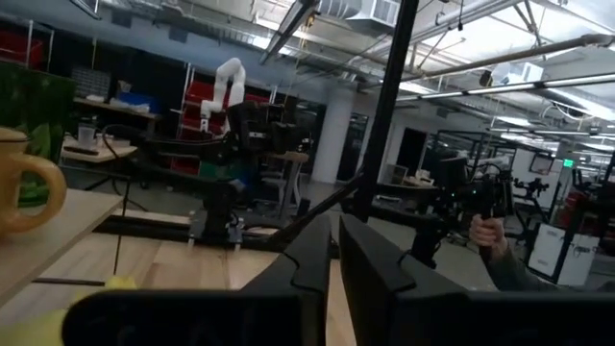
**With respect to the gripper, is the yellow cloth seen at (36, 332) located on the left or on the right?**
Left.

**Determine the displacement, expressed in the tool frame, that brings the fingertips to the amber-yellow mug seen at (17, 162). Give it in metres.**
You'd move 0.263 metres left, 0.024 metres down and 0.157 metres forward.

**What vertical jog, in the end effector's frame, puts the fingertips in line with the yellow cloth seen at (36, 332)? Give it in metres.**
The up/down move of the end effector in its own frame that lines it up with the yellow cloth seen at (36, 332) is 0.214 metres down.

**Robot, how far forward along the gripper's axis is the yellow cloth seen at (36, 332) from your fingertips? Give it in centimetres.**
15.7 centimetres ahead.

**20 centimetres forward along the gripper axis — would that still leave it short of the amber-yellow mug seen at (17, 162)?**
no

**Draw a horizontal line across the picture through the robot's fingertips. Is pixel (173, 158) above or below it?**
In the picture, pixel (173, 158) is above the robot's fingertips.

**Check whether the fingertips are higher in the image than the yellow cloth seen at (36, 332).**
Yes.

